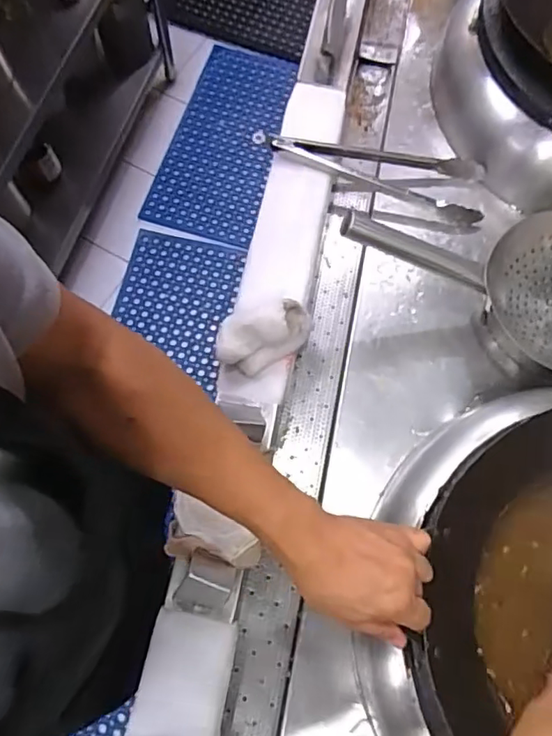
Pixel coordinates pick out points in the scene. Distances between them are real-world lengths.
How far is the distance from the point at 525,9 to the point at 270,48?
4.554ft

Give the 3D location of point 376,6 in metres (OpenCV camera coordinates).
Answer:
(0.184, -0.661, 0.995)

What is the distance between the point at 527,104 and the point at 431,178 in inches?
6.33

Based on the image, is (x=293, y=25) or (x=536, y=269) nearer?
(x=536, y=269)

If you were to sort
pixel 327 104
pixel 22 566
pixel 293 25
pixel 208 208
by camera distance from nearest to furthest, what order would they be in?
1. pixel 22 566
2. pixel 327 104
3. pixel 208 208
4. pixel 293 25

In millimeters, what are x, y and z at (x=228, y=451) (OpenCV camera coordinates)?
(-36, 64, 419)

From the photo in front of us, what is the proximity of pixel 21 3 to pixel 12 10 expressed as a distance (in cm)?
4.0

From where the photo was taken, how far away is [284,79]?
77.34 inches

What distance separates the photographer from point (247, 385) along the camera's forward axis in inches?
27.54

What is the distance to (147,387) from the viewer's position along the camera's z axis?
399 mm

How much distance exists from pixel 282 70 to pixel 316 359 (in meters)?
1.611

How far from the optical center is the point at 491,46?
0.793 m

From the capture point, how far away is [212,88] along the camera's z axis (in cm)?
196.9

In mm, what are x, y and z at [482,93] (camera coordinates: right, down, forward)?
(325, -432, 856)

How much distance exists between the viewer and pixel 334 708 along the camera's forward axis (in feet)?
2.187

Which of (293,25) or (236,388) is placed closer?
(236,388)

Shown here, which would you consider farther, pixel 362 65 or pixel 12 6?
pixel 12 6

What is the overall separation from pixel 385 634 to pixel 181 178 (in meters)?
1.629

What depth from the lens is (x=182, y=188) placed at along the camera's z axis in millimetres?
1771

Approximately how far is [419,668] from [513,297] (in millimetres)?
488

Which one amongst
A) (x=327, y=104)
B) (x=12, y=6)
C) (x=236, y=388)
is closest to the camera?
(x=236, y=388)

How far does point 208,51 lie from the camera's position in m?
1.994

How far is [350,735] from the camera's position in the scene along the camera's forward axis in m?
0.644
